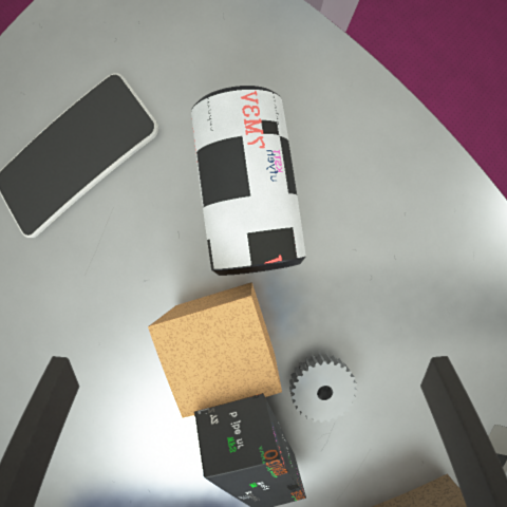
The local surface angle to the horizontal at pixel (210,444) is 48 deg.
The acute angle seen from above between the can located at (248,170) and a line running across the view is 82 deg.
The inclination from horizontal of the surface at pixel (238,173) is 9 deg.
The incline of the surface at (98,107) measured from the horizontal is 0 deg.
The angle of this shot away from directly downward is 1 deg.
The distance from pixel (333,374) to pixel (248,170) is 16.3 cm.
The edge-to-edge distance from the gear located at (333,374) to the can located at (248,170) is 7.7 cm.
